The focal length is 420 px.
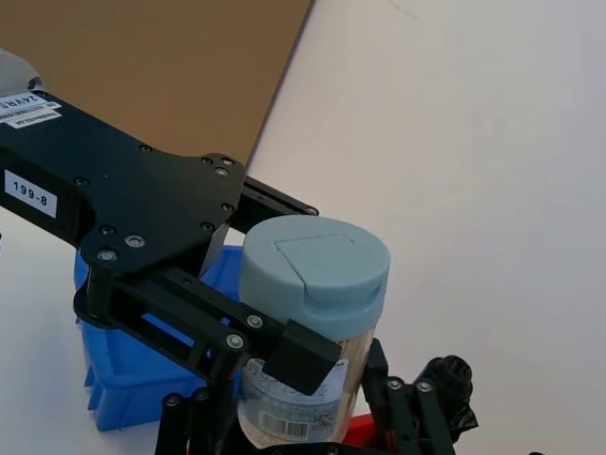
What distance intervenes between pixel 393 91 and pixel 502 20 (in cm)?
15.2

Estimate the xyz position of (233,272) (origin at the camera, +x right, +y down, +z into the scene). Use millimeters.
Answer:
(-86, 56, 518)

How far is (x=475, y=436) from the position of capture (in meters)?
0.441

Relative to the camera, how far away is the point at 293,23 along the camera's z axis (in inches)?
28.35

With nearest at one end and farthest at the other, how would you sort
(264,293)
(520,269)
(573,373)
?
(264,293), (573,373), (520,269)

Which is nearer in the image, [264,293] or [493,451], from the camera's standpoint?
[264,293]

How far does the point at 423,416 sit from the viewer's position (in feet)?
0.437

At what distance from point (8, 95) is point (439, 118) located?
470mm

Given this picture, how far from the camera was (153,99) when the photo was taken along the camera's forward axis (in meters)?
0.698

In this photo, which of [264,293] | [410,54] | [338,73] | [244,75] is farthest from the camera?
[244,75]

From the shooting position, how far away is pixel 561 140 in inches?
15.78

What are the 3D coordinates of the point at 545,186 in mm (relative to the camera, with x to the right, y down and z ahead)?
(230, -39, 409)

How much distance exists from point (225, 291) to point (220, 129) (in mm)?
374

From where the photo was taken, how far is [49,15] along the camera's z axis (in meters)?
0.571

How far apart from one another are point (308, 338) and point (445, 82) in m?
0.471

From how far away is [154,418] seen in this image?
1.140ft

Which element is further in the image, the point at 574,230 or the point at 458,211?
the point at 458,211

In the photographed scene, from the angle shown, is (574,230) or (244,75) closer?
(574,230)

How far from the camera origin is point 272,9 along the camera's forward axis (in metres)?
0.689

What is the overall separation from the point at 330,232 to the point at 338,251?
0.033 ft

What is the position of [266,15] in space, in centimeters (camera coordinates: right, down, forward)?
(-6.1, -35.1, 69.1)

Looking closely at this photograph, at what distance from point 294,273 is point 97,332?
0.263 meters

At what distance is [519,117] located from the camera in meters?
0.433
